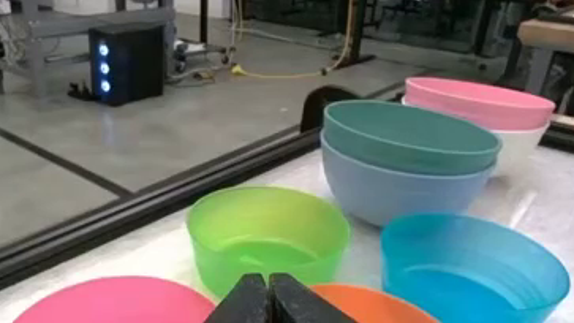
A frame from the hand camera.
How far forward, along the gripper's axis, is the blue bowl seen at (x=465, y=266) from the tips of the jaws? 0.241 m from the fingertips.
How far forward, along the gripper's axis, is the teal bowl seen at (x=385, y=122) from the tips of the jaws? 0.375 m from the fingertips.
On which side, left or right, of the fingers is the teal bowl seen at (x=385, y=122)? From what I can see, right.
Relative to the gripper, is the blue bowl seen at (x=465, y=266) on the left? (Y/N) N.
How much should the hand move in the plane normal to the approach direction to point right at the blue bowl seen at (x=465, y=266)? The gripper should go 0.169 m to the right and 0.113 m down.
